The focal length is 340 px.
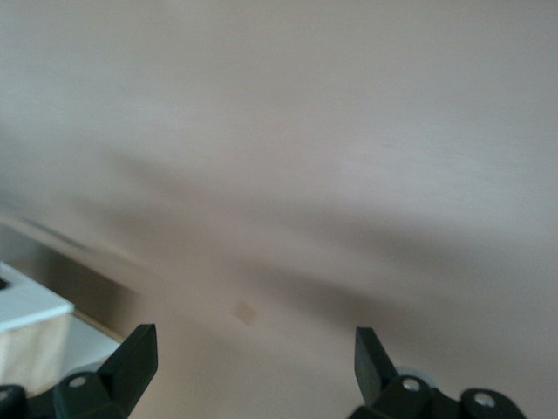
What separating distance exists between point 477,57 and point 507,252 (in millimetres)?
187

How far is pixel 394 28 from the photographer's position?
345mm

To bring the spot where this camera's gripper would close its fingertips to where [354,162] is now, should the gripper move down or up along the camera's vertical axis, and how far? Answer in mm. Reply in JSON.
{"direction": "up", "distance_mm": 112}

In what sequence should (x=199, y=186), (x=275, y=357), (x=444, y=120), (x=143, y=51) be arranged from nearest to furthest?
(x=444, y=120) → (x=275, y=357) → (x=199, y=186) → (x=143, y=51)

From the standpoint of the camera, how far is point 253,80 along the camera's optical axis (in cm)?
40.7

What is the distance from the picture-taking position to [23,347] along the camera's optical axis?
1.116 feet

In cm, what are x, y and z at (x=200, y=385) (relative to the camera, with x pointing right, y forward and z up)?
(-10.9, 45.0, -23.4)

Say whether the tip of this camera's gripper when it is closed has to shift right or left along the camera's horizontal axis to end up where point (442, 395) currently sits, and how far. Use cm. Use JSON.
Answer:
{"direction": "right", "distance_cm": 6.3}

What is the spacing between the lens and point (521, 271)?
0.31 m

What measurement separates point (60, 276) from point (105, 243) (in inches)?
4.74

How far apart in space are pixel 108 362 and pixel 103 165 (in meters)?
0.46

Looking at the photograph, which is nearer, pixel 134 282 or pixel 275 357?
pixel 275 357

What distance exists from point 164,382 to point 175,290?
137 mm

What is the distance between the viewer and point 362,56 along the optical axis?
35.8 cm

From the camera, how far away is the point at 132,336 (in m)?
0.14

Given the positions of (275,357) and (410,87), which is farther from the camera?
(275,357)

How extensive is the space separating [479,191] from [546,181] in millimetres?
54

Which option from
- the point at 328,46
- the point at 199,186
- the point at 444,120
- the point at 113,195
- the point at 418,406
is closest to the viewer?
the point at 418,406

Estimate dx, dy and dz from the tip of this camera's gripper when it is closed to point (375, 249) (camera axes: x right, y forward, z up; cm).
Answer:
(11.1, 19.6, 1.9)

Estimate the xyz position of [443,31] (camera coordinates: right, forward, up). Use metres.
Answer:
(0.159, 0.328, 0.176)

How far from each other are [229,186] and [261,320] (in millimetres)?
170

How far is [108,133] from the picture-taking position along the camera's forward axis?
0.50 m

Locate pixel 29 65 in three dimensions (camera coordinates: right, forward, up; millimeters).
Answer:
(-423, 561, 245)

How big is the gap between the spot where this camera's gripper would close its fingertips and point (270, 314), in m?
0.25

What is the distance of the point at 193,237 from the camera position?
1.467ft

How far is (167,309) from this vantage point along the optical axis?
46.8 centimetres
